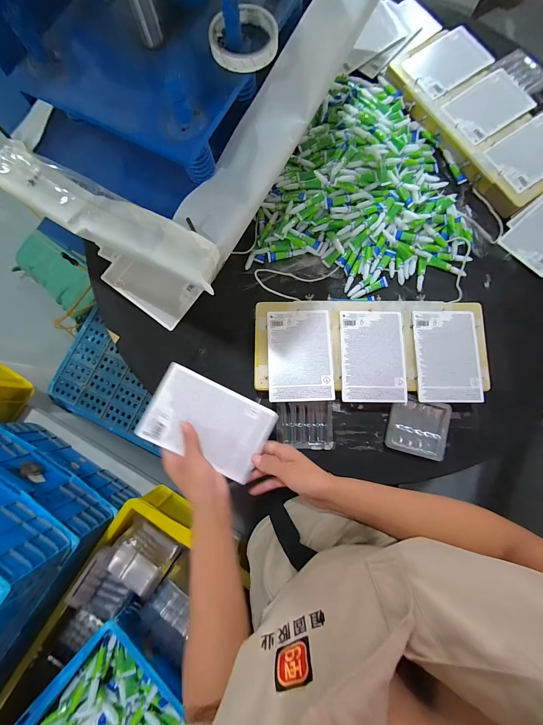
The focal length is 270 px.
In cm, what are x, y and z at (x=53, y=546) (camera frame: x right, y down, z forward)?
(-33.5, 28.3, 42.4)

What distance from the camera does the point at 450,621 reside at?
0.200m

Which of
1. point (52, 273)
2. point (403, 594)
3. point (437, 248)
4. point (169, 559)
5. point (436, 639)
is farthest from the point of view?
point (52, 273)

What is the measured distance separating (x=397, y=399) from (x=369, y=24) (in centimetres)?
85.6

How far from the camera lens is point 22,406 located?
2.394ft

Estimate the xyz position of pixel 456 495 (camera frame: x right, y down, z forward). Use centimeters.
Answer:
(69.2, 49.4, 102.5)

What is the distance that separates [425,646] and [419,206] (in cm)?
66.9

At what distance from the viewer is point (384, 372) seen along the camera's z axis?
49.9 centimetres

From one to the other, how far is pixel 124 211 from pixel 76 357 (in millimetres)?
667

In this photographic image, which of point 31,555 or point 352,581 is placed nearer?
point 352,581

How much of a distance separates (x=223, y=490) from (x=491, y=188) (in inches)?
30.33

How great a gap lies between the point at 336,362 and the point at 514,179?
545mm

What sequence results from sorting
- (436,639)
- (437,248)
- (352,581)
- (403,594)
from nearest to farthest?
(436,639), (403,594), (352,581), (437,248)

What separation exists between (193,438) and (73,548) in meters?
0.299

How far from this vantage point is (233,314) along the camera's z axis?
1.848 ft

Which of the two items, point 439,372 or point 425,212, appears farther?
point 425,212

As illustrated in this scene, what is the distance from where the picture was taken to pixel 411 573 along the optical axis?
9.38 inches

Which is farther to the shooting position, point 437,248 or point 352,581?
point 437,248

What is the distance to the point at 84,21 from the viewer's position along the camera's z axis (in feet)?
1.287

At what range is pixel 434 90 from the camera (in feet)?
1.945

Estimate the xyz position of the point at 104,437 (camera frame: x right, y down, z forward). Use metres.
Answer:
(-0.487, 0.218, 0.803)

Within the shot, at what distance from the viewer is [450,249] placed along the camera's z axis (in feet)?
1.865

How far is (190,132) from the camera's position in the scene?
35.7 centimetres
